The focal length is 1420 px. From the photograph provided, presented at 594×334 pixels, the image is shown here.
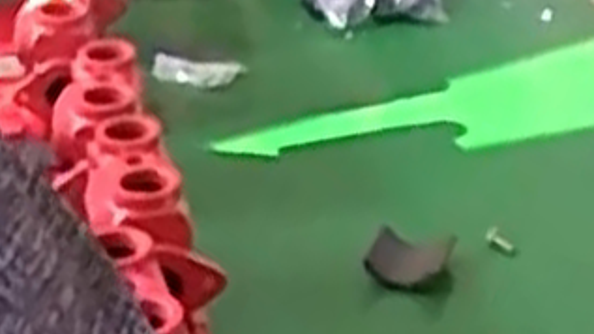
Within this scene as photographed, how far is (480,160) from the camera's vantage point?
1359mm

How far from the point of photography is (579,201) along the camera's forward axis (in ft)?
4.207

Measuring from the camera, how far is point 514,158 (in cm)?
130.6

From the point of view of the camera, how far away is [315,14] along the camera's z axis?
1.630m

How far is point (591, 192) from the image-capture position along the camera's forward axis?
1273mm

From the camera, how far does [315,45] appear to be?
1.637 m

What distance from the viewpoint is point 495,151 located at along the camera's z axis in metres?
1.332

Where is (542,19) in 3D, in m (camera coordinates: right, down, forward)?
(0.279, -0.167, 1.602)

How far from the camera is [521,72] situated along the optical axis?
134.5cm

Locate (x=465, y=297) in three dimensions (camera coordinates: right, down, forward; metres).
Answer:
(0.129, 0.099, 1.086)

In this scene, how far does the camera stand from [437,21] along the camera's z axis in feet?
5.172
